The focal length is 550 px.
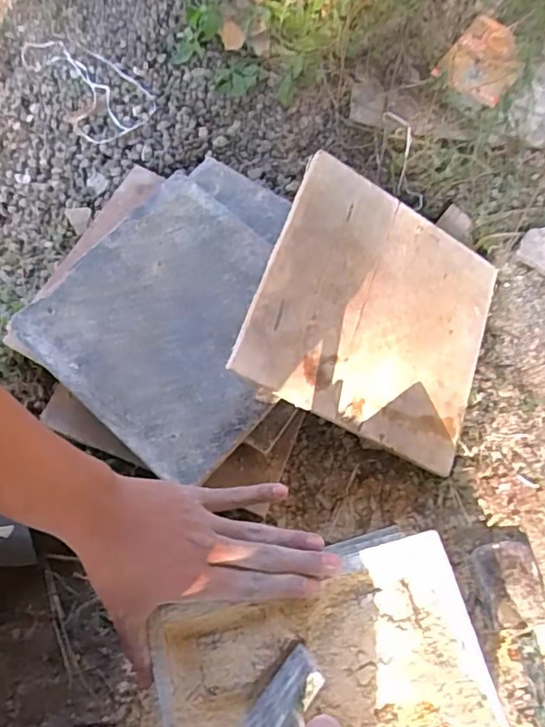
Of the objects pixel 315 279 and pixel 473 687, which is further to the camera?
pixel 315 279

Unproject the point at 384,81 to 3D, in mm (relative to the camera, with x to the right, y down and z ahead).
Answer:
(136, -343, 677)

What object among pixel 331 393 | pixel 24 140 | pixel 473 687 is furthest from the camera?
pixel 24 140

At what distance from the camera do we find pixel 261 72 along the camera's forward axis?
699mm

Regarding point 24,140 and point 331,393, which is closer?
point 331,393

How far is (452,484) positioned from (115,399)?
34.4 cm

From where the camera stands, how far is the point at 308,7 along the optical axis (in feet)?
2.327

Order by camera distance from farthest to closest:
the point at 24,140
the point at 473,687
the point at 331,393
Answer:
the point at 24,140 > the point at 331,393 > the point at 473,687

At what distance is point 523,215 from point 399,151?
0.532 feet

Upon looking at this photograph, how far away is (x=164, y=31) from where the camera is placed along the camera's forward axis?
70.0cm

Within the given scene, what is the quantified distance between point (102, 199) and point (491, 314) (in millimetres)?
468

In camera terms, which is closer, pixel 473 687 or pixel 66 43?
pixel 473 687

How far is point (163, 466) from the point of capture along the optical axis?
0.501 metres

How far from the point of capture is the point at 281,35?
70.3cm

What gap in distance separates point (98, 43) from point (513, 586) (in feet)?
2.572

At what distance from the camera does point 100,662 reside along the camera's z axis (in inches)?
20.42

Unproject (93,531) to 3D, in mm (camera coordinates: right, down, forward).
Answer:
(-119, 112, 365)

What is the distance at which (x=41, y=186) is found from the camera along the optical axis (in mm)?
649

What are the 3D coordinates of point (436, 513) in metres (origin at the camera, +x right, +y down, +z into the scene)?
(0.163, 0.149, 0.564)

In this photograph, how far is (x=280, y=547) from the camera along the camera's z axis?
412 millimetres

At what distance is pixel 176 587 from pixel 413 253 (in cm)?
39.4

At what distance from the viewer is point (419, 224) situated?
58.9 cm

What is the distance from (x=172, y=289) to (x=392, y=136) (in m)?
0.335
